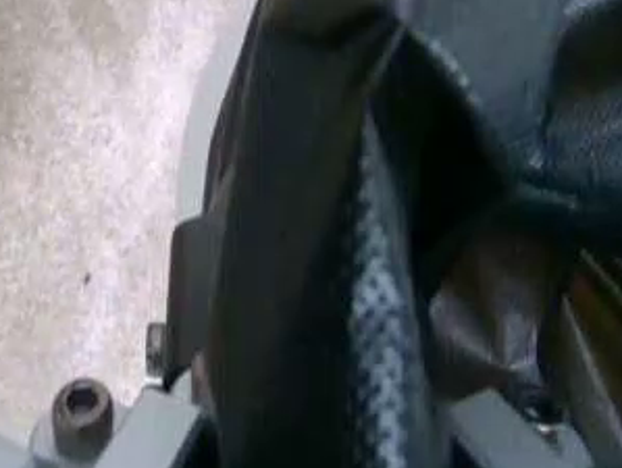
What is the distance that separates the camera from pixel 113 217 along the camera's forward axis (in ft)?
1.95

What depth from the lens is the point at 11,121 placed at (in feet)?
1.52

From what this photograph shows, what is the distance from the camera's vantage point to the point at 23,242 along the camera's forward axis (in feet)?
1.63

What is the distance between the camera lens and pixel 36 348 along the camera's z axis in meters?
0.53

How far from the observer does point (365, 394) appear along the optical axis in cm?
7.2

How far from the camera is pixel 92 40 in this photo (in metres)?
0.52

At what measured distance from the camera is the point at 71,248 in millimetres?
550

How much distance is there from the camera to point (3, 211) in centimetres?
47.0

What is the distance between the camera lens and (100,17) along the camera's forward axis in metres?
0.53
